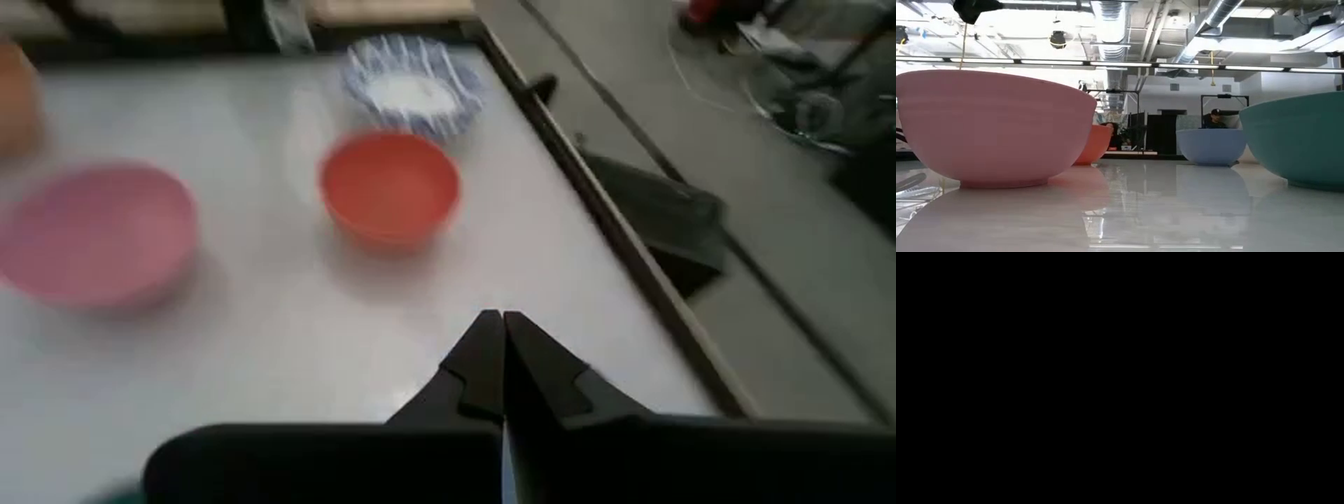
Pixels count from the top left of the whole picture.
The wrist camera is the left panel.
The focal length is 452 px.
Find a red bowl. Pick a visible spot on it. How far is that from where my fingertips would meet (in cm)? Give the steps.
Where the fingertips would meet: pixel (497, 329), depth ~ 10.9 cm
Red bowl: pixel (389, 185), depth ~ 57.1 cm
Forward = object depth - fingertip depth = 57.1 - 10.9 = 46.2 cm
Right of the fingertips ~ -9.1 cm
Down from the fingertips ~ -10.3 cm
Straight-line distance = sqrt(forward**2 + right**2 + down**2) = sqrt(46.2**2 + (-9.1)**2 + (-10.3)**2) = 48.2 cm
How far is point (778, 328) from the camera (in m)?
1.48
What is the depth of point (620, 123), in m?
2.08
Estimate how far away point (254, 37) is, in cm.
66.5
